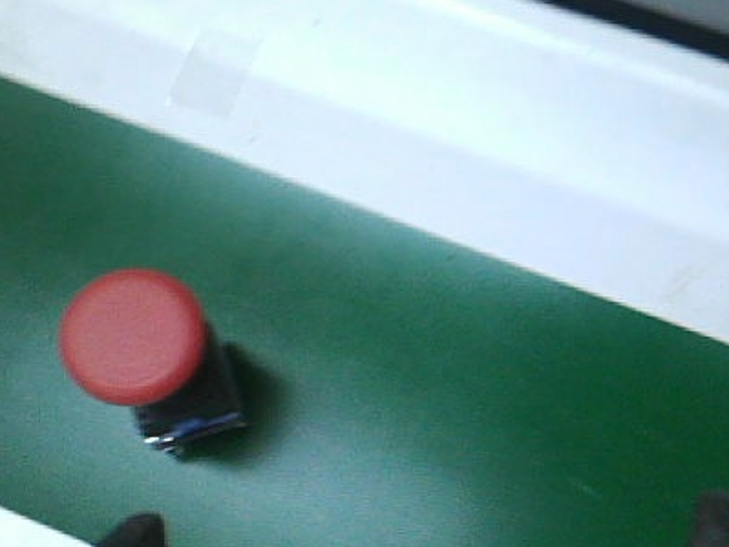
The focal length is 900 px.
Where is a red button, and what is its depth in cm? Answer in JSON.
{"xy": [132, 335], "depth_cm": 22.2}
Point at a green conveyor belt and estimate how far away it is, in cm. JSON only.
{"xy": [470, 469], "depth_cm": 29.6}
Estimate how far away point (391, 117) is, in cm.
41.3
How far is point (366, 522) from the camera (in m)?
0.290
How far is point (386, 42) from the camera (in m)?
0.427
